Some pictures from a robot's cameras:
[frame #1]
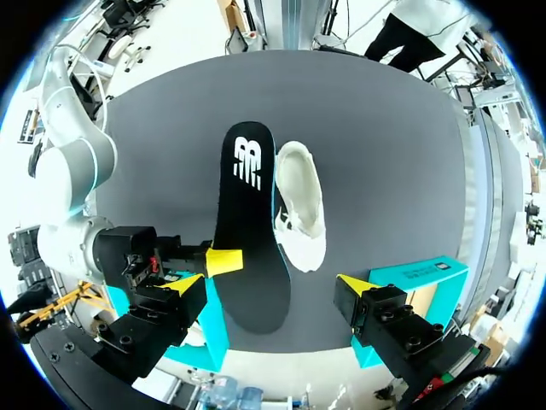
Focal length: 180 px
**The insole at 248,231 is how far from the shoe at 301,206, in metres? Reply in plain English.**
I get 0.160 m.

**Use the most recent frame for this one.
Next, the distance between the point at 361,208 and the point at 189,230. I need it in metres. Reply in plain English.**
About 0.457 m apart.

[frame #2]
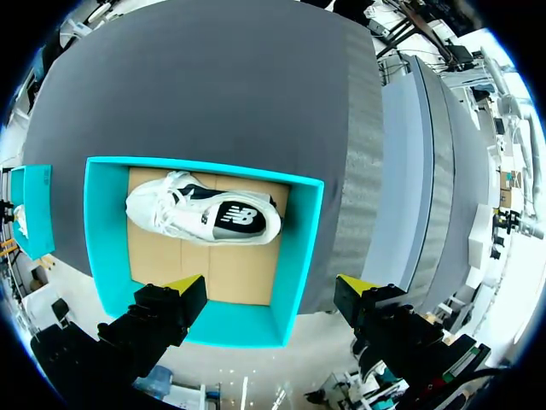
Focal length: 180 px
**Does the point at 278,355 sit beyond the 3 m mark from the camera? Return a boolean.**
False

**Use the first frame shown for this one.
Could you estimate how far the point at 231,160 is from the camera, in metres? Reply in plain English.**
The camera is 0.180 m from the point at 231,160.

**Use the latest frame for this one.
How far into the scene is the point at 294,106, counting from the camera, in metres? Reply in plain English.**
0.341 m.

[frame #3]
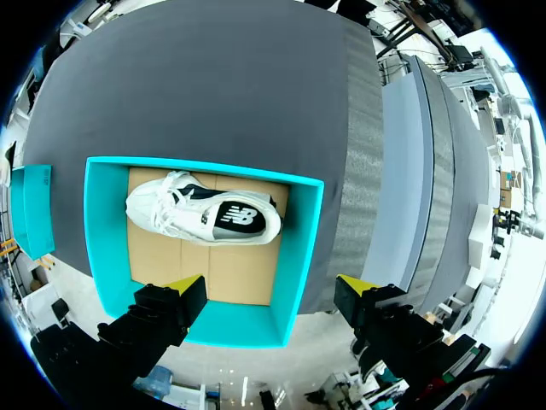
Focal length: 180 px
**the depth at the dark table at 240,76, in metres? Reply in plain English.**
Somewhere near 0.312 m.

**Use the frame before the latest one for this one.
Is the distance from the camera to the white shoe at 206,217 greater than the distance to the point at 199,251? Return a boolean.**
False

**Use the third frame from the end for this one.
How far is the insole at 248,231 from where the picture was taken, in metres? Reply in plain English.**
Its depth is about 0.183 m.

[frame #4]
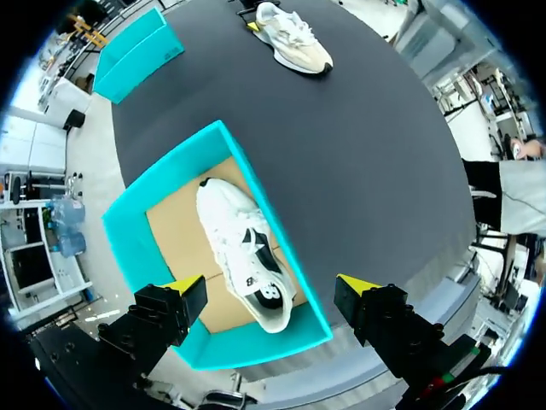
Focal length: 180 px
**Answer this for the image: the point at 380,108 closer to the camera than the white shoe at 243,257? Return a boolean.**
False

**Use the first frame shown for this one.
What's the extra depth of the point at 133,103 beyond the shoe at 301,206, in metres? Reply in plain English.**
Close to 0.109 m.

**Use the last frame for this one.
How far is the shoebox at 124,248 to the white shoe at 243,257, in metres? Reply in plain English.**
Roughly 0.250 m in a straight line.

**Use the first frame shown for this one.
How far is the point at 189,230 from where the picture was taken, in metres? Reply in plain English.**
About 0.454 m.

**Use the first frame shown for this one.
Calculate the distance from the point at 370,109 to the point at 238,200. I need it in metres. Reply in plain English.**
I'd say 0.460 m.

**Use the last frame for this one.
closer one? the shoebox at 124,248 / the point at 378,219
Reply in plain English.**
Looks like the shoebox at 124,248.

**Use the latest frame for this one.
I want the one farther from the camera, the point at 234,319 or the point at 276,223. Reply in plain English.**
Probably the point at 234,319.

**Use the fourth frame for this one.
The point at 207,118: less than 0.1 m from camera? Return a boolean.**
False

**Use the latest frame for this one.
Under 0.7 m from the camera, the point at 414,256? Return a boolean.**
True

